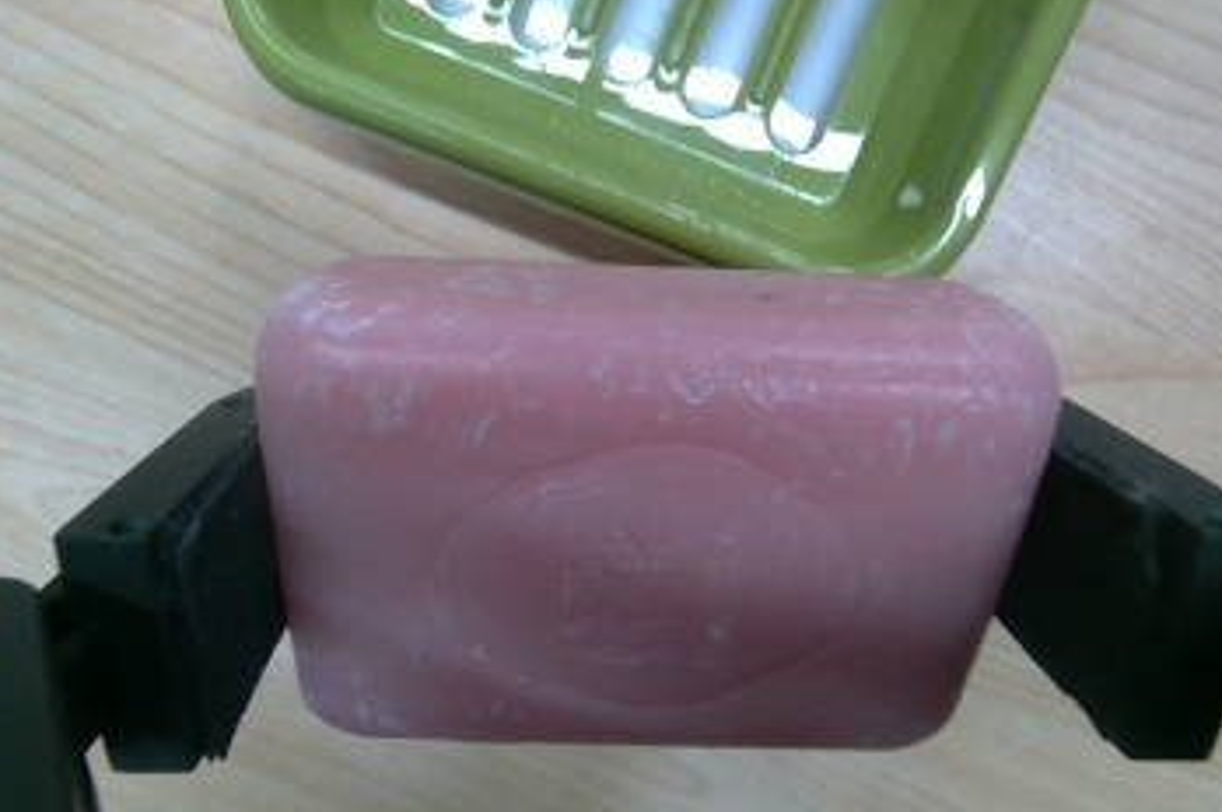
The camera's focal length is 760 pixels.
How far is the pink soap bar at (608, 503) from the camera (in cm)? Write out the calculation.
Physical size ≈ 7.2 cm
Edge pixels: (271, 496), (1027, 513)
Size in pixels = sqrt((1027 - 271)^2 + (513 - 496)^2) = 756 px
Distance = focal length * physical size / size in pixels = 760 * 7.2 / 756 = 7.2 cm
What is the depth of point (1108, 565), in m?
0.07
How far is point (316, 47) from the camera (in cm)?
12.3
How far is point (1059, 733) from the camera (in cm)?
17.0
